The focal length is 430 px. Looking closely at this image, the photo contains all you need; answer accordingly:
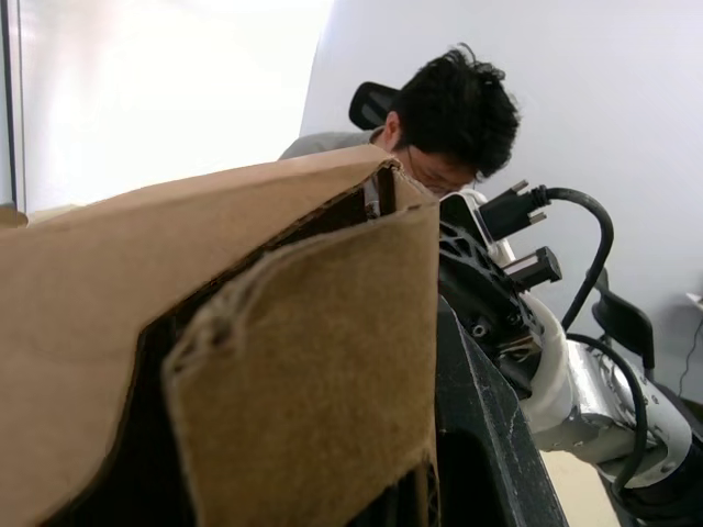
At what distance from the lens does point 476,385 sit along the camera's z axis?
6.5 cm

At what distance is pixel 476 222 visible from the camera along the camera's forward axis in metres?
0.21

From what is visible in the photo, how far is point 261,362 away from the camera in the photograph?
0.169 ft

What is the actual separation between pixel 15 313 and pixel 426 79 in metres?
0.80

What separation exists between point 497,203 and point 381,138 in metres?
0.70

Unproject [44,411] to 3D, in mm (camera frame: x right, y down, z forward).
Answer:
(-37, 18, 51)

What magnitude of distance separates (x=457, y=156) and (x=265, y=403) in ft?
2.56

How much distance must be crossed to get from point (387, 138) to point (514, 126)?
241mm

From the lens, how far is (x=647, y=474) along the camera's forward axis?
0.25 m

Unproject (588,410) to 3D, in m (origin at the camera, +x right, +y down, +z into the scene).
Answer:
(0.122, 0.077, 0.222)

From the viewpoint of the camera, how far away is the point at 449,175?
0.81m

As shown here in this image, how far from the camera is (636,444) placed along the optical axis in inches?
9.49

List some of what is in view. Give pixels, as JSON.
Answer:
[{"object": "person", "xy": [449, 122]}]

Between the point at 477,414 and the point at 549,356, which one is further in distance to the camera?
the point at 549,356

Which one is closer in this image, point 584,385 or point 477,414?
point 477,414

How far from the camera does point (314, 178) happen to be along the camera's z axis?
59 millimetres

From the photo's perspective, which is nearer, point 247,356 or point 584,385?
point 247,356

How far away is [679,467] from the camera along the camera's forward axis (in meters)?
0.25
